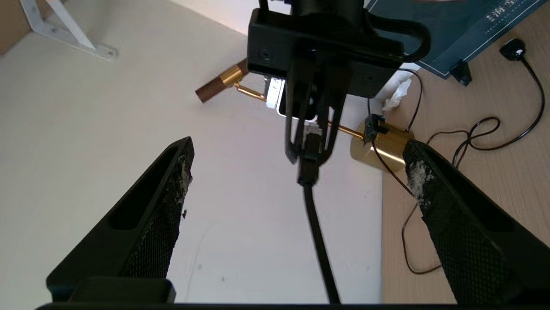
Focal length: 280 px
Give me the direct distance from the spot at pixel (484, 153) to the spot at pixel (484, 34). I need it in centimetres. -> The distance is about 25.3 centimetres.
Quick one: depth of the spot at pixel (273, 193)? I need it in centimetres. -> That's 62.4 centimetres.
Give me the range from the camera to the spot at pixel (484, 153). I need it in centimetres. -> It's roughly 48.2 centimetres from the lens.
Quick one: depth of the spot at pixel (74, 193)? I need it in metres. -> Estimated at 0.501 metres.
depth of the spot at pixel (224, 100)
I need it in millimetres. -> 707 millimetres.
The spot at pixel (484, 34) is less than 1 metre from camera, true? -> Yes
